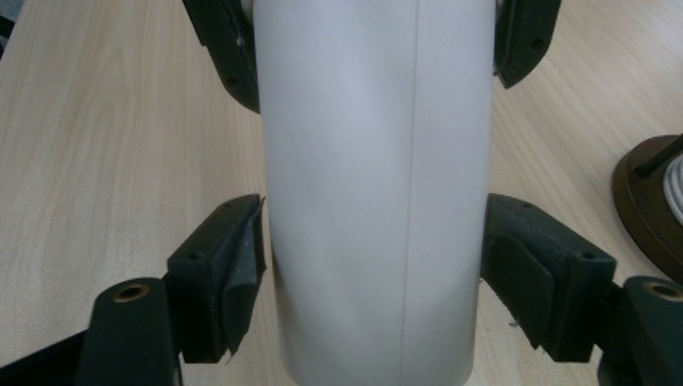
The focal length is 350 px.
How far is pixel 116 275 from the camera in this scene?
0.509 ft

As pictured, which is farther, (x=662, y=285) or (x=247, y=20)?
(x=247, y=20)

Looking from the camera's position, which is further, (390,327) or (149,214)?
(149,214)

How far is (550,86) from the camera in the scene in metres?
0.239

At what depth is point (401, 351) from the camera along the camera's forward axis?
6.6cm

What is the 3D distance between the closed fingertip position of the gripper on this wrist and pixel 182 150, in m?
0.128

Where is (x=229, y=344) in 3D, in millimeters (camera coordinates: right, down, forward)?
(-22, 31, 70)

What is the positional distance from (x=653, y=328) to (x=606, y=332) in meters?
0.014

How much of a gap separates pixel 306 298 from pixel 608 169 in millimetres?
218

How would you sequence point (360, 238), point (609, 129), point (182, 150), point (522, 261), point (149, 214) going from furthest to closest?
point (609, 129)
point (182, 150)
point (149, 214)
point (522, 261)
point (360, 238)

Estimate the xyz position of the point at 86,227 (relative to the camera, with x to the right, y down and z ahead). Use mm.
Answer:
(-122, 17, 166)

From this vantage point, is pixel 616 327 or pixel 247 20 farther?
pixel 247 20

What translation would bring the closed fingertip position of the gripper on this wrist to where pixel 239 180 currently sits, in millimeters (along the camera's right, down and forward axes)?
(-62, -13, 72)

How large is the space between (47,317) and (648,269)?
27.8cm

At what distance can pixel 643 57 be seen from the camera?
0.263m

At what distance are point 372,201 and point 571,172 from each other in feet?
0.638

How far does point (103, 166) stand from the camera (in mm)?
183

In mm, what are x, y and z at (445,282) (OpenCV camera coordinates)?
(19, 16, 63)

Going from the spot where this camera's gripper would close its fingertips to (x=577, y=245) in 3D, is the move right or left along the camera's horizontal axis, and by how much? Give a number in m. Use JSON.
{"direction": "right", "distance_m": 0.038}

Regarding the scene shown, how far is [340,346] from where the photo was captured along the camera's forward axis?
0.067 meters

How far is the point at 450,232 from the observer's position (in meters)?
0.060

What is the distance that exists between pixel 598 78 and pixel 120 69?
0.324m

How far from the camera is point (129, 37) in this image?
0.235 m

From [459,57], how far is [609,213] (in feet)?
0.608

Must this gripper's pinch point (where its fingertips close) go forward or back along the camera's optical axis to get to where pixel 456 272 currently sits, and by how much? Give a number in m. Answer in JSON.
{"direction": "back", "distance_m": 0.049}

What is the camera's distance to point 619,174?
0.194 m

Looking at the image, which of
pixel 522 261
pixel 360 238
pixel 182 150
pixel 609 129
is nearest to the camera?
pixel 360 238
